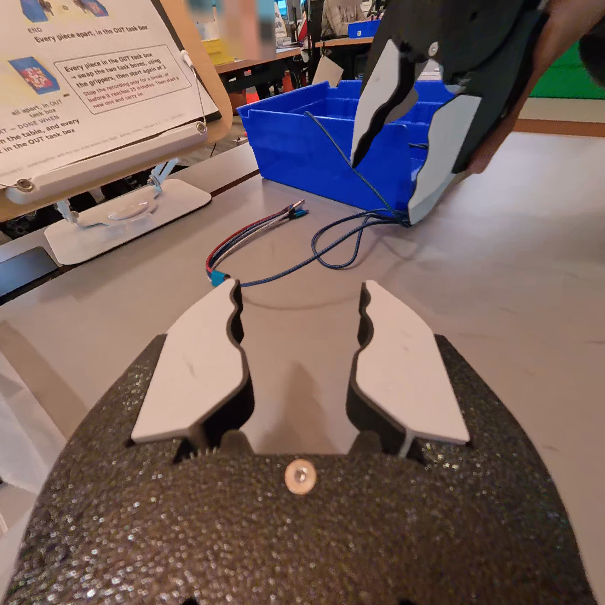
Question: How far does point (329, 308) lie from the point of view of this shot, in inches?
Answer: Its depth is about 9.1 in.

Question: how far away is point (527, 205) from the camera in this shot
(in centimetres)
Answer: I'd say 30.7 cm.

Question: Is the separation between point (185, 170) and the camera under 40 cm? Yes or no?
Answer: no

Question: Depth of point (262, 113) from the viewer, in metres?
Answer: About 0.349 m from the camera.

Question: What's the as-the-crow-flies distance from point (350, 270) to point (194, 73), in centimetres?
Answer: About 32.6 cm apart.

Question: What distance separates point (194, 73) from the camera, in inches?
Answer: Looks like 12.8 in.

